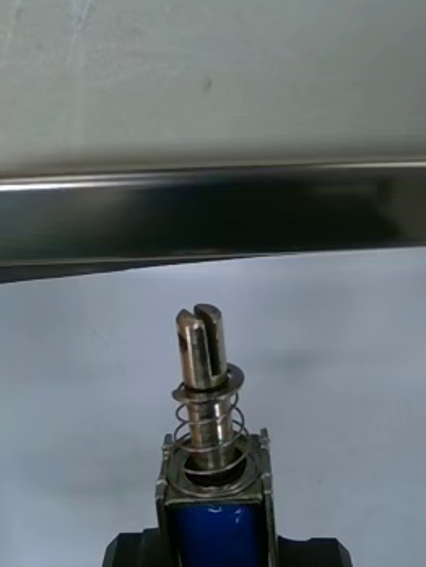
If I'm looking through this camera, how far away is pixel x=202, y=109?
Somewhere near 4.2 inches.
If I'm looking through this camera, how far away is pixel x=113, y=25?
Somewhere near 4.0 inches.
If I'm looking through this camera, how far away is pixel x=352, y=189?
Somewhere near 3.2 inches.
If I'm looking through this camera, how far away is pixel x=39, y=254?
Somewhere near 3.3 inches.
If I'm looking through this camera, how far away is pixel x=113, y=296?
Somewhere near 4.7 inches.
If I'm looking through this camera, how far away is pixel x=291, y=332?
Somewhere near 4.9 inches.
